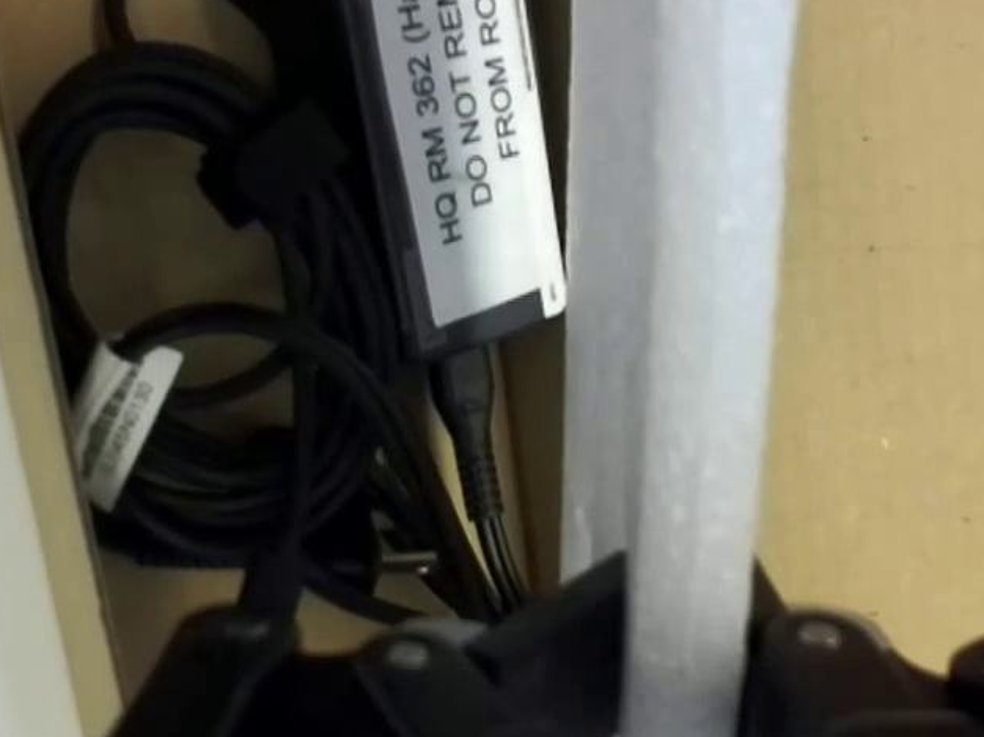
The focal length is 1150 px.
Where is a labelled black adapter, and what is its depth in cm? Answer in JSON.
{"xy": [448, 126], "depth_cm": 21.4}
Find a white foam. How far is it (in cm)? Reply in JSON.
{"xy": [723, 252], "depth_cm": 11.3}
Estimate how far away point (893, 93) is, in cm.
23.8
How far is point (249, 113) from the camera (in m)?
0.22
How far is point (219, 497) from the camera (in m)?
0.23
